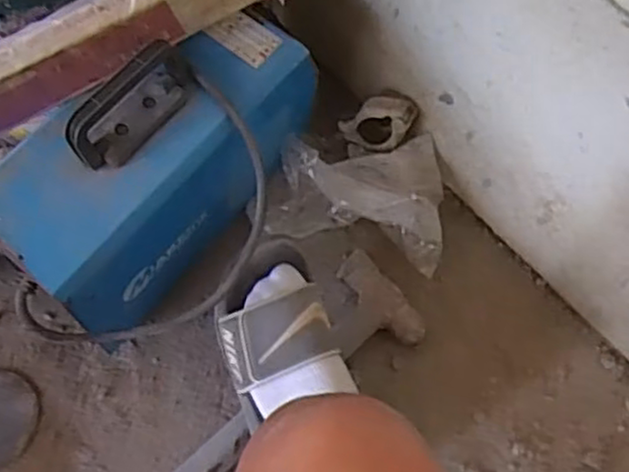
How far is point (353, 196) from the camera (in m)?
0.743
